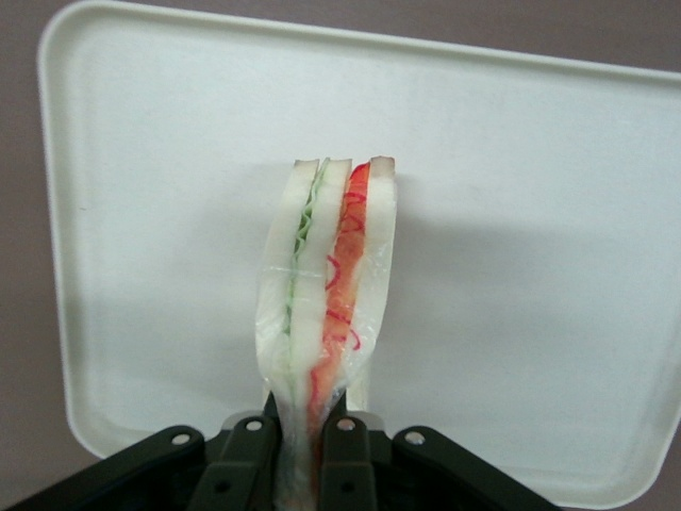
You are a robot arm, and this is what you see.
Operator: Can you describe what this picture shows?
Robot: A black gripper is holding a plastic-wrapped sandwich with green and red layers above a pale tray on a brownish surface.
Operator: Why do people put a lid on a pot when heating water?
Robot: A lid keeps heat in, so the water boils sooner.
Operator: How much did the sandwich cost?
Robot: I can't tell its price from the photo.
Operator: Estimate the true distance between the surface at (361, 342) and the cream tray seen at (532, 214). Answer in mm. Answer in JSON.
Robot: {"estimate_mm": 142}
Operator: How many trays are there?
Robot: There is one tray.
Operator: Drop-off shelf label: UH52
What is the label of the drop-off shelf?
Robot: UH52
